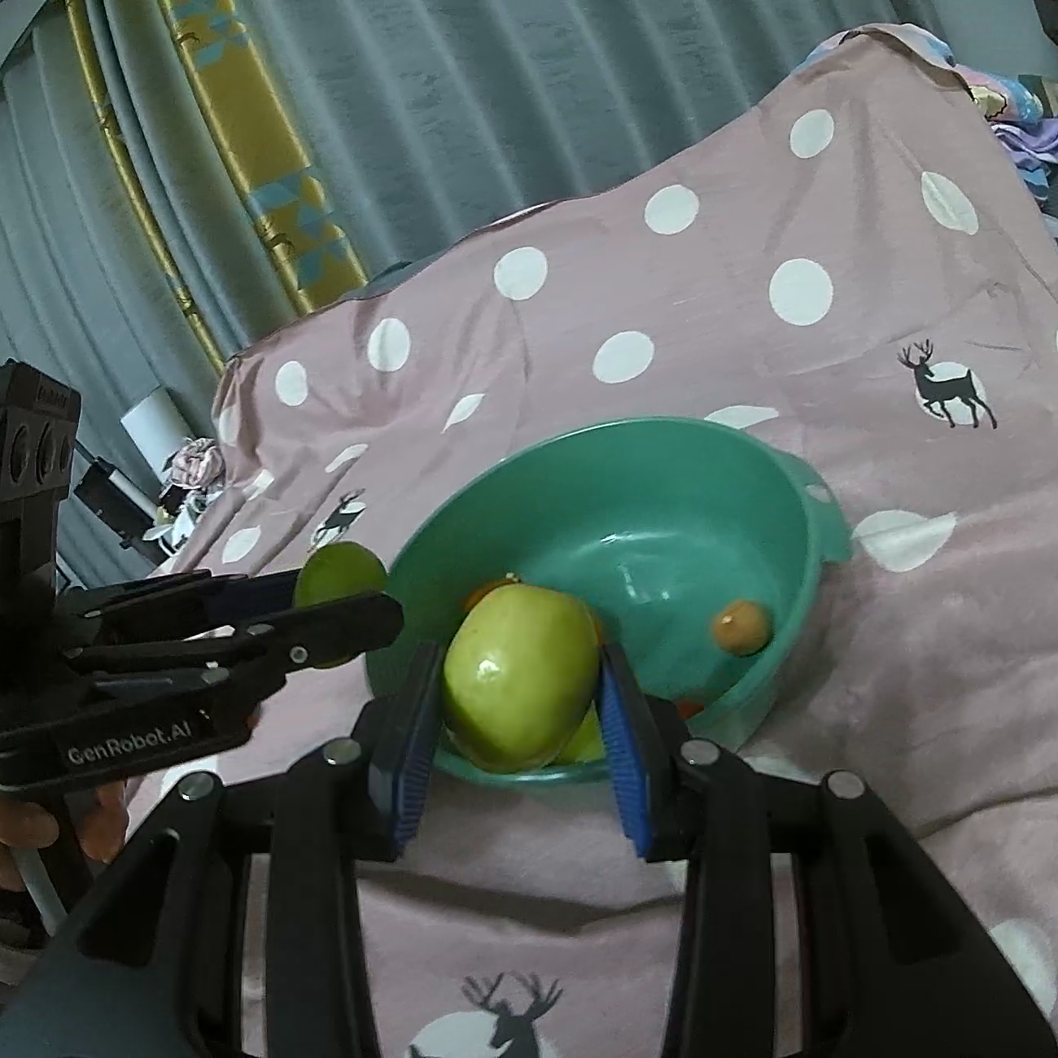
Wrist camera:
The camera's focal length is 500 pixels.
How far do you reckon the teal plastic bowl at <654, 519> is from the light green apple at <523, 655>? ~8.1 inches
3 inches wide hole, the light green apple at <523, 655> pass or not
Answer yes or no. yes
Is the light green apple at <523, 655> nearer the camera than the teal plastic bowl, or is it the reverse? the light green apple
